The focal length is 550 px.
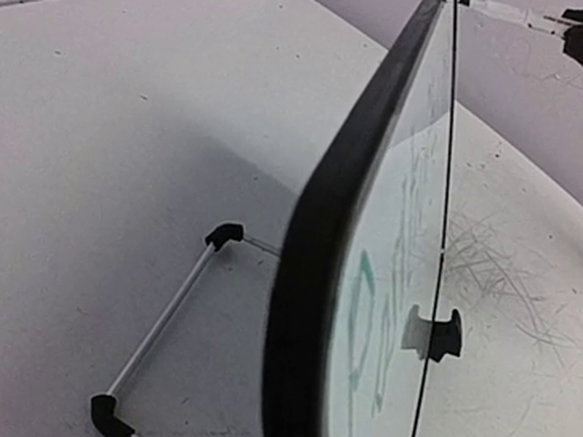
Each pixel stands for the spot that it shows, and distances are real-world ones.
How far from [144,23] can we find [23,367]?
39.1cm

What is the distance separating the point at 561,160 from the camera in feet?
2.25

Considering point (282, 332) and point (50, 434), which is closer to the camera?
point (282, 332)

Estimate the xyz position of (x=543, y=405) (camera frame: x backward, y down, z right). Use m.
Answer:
(-0.348, 0.133, 0.182)

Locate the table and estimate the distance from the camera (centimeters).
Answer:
(26, 140), 33.4 centimeters

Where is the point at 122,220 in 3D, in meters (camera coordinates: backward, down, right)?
(-0.319, 0.000, -0.102)

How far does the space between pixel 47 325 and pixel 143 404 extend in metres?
0.06

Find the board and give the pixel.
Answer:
(386, 268)

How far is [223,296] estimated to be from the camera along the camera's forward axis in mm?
308

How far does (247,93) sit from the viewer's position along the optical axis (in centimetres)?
48.7

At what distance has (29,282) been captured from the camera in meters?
0.26

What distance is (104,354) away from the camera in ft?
0.82

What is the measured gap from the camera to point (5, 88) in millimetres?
363

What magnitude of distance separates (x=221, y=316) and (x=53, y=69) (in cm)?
25.5

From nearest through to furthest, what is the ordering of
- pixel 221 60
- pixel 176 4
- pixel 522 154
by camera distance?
pixel 221 60 → pixel 176 4 → pixel 522 154

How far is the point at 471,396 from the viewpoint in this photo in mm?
328

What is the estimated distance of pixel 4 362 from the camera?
225 mm

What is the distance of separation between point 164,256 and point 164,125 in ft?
0.43

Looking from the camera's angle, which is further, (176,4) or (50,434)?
(176,4)
